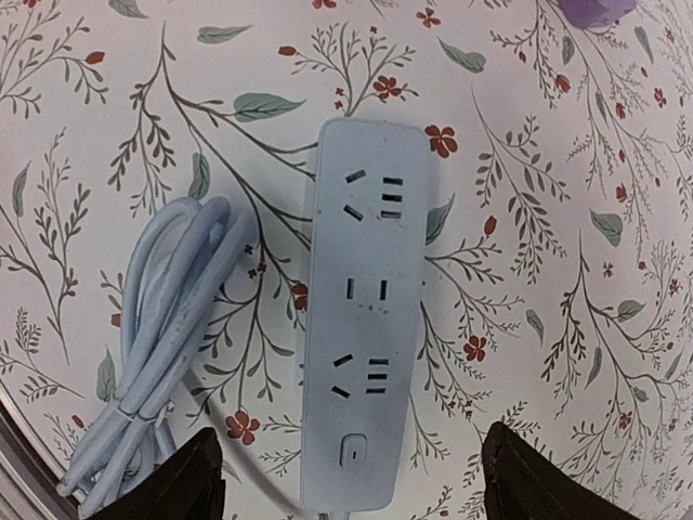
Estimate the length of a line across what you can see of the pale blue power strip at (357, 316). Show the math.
Real size ≈ 4.3 cm
Opposite edges: (306, 313), (416, 321)
Size in the image = √((416 - 306)² + (321 - 313)²) = 110 px
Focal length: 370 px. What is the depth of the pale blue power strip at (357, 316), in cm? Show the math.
Depth = focal length · real size / size in the image = 370 · 4.3 / 110 = 14.5 cm
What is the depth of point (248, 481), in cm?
16.5
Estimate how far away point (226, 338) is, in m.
0.159
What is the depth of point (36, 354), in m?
0.143
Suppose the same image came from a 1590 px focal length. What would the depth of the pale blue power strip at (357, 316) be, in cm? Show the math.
Depth = focal length · real size / size in the image = 1590 · 4.3 / 110 = 62.2 cm
